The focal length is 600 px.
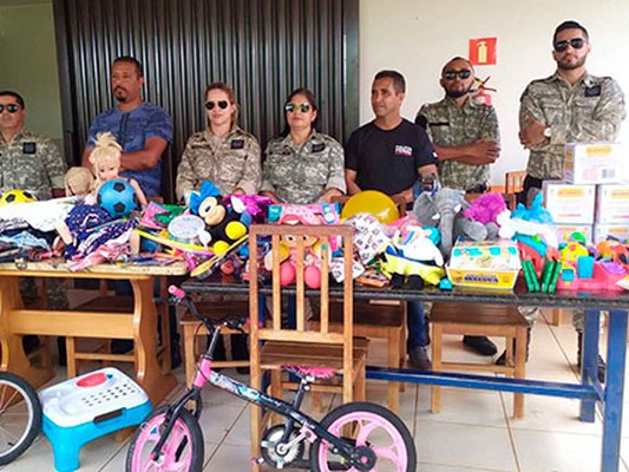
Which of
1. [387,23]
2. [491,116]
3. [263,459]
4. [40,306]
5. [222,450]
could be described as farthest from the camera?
[387,23]

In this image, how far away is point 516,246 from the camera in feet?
6.50

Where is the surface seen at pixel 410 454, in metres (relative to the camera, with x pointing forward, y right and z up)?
(1.88, 0.30, -0.68)

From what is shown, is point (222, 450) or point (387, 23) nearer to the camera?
point (222, 450)

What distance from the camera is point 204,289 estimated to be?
2.08m

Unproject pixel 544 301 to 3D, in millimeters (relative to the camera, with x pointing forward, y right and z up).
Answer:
(1872, 720, -205)

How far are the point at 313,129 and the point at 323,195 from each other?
40cm

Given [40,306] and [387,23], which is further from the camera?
[387,23]

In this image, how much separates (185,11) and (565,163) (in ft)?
11.1

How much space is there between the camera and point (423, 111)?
3856 mm

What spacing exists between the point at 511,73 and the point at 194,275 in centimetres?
330

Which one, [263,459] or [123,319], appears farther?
[123,319]

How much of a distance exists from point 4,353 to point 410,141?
7.47 feet

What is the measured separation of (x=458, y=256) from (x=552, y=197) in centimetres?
84

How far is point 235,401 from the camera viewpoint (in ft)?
9.32

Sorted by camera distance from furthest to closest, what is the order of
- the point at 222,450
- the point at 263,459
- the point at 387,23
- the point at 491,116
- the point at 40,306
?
the point at 387,23, the point at 491,116, the point at 40,306, the point at 222,450, the point at 263,459

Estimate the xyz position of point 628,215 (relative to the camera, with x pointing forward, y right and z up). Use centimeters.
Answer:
(254, 134, 9)

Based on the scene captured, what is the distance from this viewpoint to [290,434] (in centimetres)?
197

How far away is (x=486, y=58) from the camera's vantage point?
449cm

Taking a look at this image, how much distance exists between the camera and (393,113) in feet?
11.0

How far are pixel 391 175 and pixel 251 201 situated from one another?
51.0 inches

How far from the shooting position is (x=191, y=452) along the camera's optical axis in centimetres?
196

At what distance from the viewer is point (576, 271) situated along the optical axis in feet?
6.57
